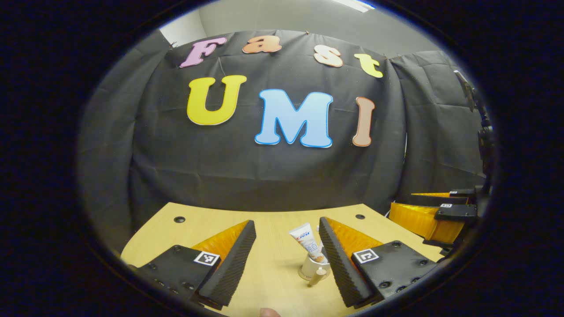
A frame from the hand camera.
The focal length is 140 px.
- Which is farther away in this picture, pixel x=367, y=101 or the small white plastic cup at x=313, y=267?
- Pixel x=367, y=101, I'd say.
